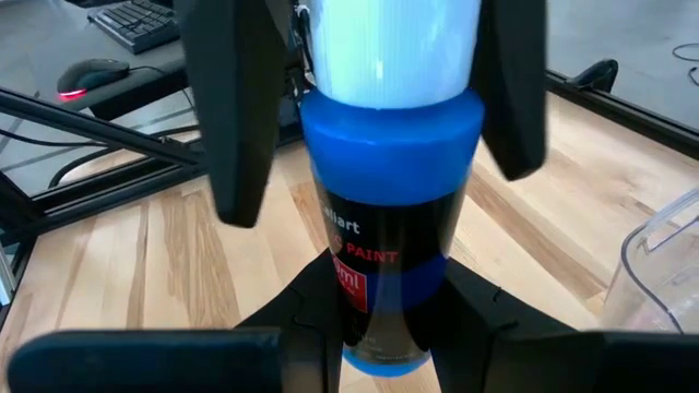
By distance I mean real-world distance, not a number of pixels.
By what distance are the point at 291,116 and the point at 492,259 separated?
0.326 metres

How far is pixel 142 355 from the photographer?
0.036m

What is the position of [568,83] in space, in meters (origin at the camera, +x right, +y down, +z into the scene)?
(0.301, -0.157, 0.484)

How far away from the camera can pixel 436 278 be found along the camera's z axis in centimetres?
7.5

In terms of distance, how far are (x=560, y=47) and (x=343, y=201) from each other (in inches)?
115.07

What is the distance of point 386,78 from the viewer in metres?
0.051

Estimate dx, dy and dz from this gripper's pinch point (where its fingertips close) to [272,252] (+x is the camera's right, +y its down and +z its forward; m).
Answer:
(-0.092, 0.040, 0.265)

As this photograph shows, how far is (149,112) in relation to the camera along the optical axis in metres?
0.686

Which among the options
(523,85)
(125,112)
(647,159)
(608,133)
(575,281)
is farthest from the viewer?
(125,112)

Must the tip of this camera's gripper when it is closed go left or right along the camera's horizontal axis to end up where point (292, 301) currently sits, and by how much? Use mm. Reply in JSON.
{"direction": "left", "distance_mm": 22}

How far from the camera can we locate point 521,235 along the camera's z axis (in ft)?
1.117

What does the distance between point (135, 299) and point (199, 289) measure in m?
0.067

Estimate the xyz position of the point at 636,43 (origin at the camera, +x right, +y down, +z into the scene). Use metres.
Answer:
(1.845, -0.995, 2.267)

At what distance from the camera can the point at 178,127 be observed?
0.619m

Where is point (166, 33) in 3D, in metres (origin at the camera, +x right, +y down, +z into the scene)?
(-0.391, -0.351, 0.753)

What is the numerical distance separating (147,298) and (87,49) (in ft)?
2.412

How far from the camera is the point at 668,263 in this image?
0.688 feet

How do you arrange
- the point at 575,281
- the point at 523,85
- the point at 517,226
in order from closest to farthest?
the point at 523,85
the point at 575,281
the point at 517,226

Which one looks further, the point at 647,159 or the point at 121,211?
the point at 121,211

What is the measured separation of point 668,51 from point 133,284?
2942 mm

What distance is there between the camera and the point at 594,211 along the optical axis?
0.347 meters

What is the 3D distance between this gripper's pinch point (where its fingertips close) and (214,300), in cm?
28.4

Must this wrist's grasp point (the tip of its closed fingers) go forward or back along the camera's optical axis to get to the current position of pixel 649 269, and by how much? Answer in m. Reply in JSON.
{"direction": "forward", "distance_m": 0.091}

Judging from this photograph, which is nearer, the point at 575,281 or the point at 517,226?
the point at 575,281

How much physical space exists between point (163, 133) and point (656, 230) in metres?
0.632

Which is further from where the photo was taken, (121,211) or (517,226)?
(121,211)

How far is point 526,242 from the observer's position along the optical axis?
333 millimetres
